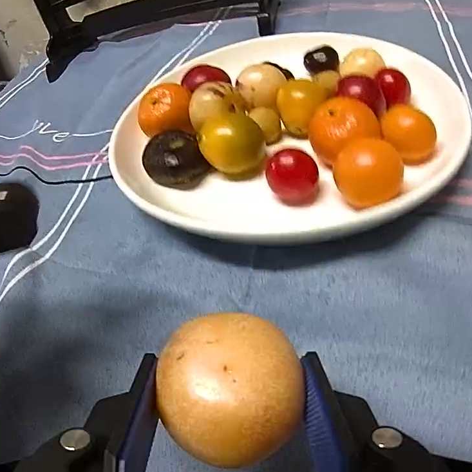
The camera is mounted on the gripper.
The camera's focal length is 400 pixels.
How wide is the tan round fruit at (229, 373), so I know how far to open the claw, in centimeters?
approximately 4.0 centimeters
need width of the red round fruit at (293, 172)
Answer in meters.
approximately 0.030 meters
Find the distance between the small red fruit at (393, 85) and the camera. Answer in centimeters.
approximately 25.0 centimeters
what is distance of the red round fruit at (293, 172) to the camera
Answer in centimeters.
approximately 21.5 centimeters
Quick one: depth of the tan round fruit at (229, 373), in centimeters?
approximately 9.8 centimeters
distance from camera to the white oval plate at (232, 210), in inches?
approximately 9.5 inches
